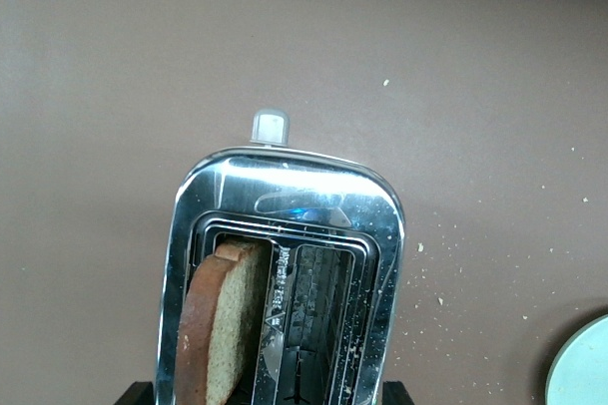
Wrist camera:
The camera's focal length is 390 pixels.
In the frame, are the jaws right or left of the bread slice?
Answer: Right
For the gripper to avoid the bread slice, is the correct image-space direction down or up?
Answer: Down
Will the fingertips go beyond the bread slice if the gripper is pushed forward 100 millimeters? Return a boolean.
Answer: True
